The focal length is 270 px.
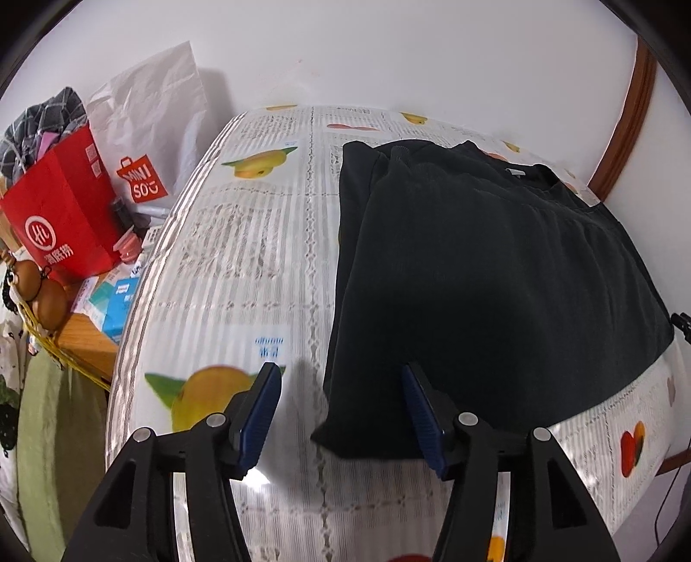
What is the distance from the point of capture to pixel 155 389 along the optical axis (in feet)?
0.388

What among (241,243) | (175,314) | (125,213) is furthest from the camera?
(125,213)

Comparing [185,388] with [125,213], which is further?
[125,213]

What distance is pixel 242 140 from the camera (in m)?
0.284

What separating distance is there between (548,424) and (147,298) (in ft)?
0.925

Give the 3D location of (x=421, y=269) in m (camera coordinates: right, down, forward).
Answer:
(0.045, -0.017, 0.150)

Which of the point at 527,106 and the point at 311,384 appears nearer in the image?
the point at 311,384

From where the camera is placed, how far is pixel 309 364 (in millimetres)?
142

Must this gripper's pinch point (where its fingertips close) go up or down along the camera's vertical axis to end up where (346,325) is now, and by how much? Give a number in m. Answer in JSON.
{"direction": "up", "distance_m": 0.022}

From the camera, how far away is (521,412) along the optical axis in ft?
0.391

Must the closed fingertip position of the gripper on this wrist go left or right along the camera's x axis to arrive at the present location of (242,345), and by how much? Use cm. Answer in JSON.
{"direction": "left", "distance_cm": 5.8}

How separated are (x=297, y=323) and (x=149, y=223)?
43.7 cm

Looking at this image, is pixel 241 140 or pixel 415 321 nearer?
pixel 415 321

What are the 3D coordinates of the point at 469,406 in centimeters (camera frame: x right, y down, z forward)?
(6.5, 5.6, 12.0)

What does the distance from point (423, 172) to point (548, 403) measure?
21.6 cm

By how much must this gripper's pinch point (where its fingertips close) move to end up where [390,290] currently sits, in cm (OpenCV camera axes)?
(2.5, -3.9, 1.0)

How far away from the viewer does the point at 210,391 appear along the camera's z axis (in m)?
0.125

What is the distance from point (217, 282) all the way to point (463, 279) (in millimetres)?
159

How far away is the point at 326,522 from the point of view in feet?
0.307

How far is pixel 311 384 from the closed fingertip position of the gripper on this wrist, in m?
0.021

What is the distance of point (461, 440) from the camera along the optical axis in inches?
2.67

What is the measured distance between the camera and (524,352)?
134mm

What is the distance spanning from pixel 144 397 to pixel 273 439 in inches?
3.21

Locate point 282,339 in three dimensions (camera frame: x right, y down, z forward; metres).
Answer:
(-0.035, 0.023, 0.148)

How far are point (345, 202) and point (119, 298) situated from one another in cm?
31.6

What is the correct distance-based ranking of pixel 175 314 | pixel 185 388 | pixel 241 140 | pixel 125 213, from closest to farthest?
pixel 185 388
pixel 175 314
pixel 241 140
pixel 125 213

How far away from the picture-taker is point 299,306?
0.161m
